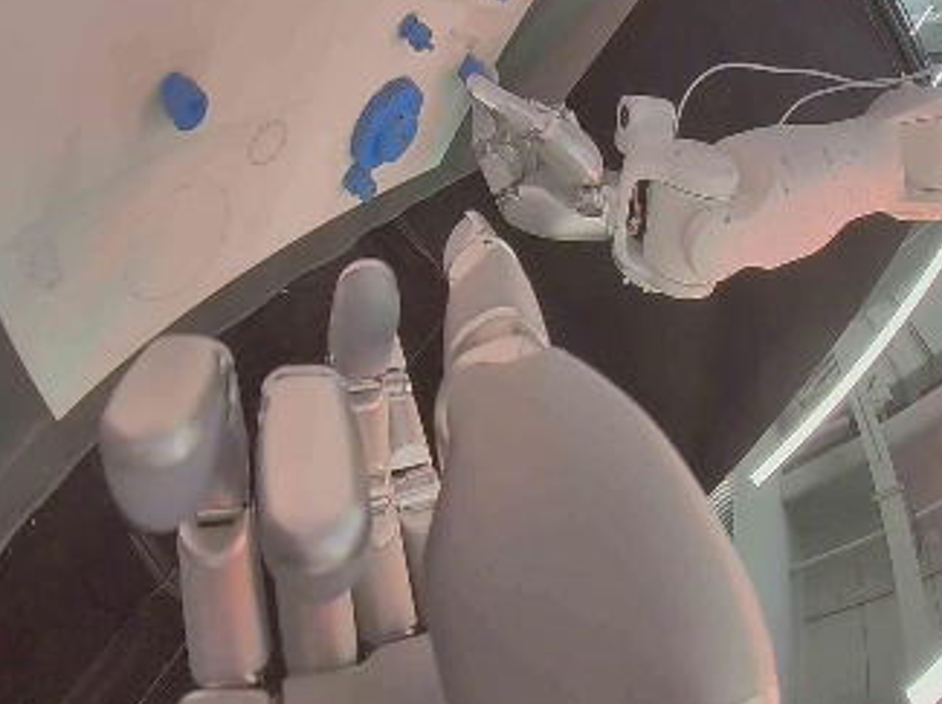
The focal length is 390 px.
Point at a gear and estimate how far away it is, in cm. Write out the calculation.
Pixel: (384, 134)
Opposite edges: (346, 188), (415, 84)
Apparent size = √((415 - 346)² + (188 - 84)²) = 125 px
Physical size ≈ 7.8 cm
Distance = focal length × physical size / apparent size = 390 × 7.8 / 125 = 24.3 cm
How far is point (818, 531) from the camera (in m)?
2.019
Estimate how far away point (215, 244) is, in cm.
18.6
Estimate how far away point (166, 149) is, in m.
0.106
